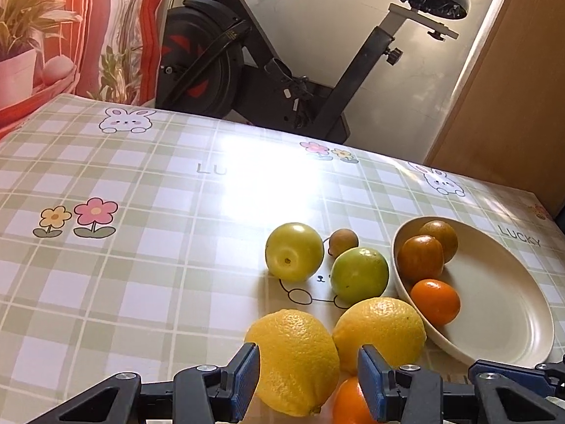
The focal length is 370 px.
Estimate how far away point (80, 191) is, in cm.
29.1
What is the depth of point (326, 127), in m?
1.056
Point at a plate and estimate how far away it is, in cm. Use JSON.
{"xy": [504, 322], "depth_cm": 32.4}
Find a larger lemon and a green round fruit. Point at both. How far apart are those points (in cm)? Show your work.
Larger lemon: at (299, 359), depth ~ 18.6 cm
Green round fruit: at (293, 246), depth ~ 26.5 cm
Offset across the image ~ 6.2 cm
Depth offset = 26.5 - 18.6 = 7.9 cm
Straight-line distance = sqrt(offset across the image**2 + depth offset**2) = sqrt(6.2**2 + 7.9**2) = 10.0 cm
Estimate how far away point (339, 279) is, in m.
0.276
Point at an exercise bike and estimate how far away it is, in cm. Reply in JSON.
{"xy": [206, 77], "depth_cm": 105.8}
